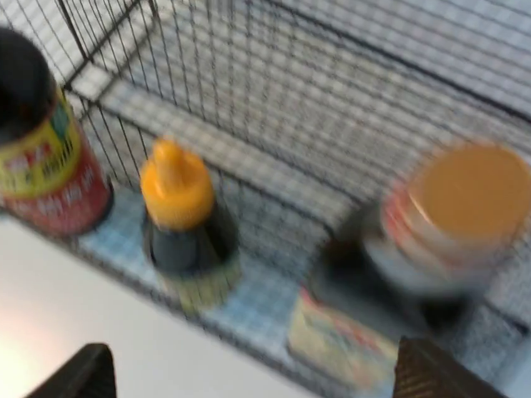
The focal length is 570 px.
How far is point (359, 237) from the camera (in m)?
0.213
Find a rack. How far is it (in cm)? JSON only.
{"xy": [316, 92], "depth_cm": 50.1}
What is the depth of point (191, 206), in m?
0.272
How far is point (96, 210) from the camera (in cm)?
37.1
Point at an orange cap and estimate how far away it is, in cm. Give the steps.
Position in the image: (177, 189)
Endpoints: (142, 193), (208, 174)
Apparent size = √((208 − 142)² + (193 − 174)²) = 69 px
Real size ≈ 3.3 cm
Depth = focal length × real size ÷ apparent size = 570 × 3.3 ÷ 69 = 27.3 cm
